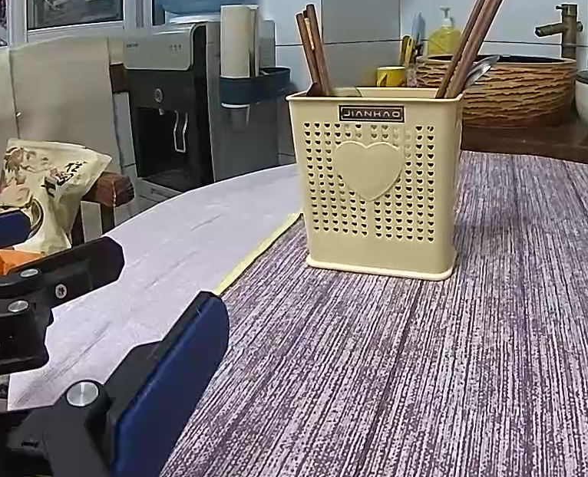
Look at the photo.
[request] Is pixel (556, 149) farther from the camera than pixel (424, 381)? Return JSON.
[reply] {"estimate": true}
[request] Depth of pixel (468, 144) from the viewer, in millimetres? Return JSON.
[reply] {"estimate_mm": 869}
[request] What depth does the camera see pixel (524, 409) at, in millimetres? Return JSON.
[reply] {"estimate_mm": 238}
[request] Let me know how far beyond pixel (331, 185) pixel (55, 17) sits along the viewing direction. Use millimetres. Return JSON.
[reply] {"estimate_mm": 675}
[request] Need depth of pixel (581, 33) from the camera. Use millimetres. Return JSON.
[reply] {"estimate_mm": 994}
[request] How far apart are pixel (581, 33) and pixel (55, 17) in real space, point to point, in millimetres? Return JSON.
[reply] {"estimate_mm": 1434}
